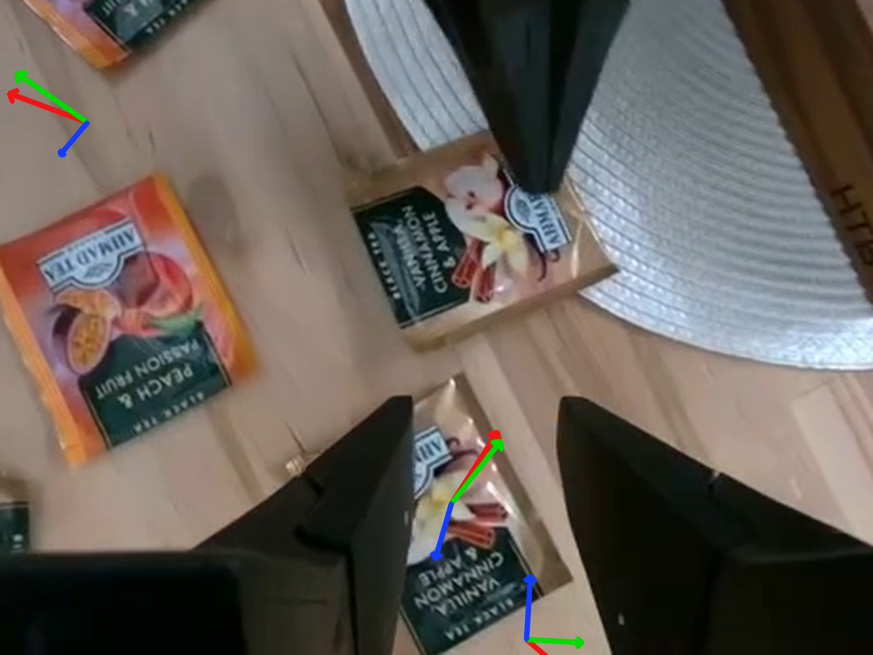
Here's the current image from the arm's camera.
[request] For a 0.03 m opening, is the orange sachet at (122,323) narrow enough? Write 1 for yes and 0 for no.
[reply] 0
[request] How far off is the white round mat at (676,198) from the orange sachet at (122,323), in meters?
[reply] around 0.194 m
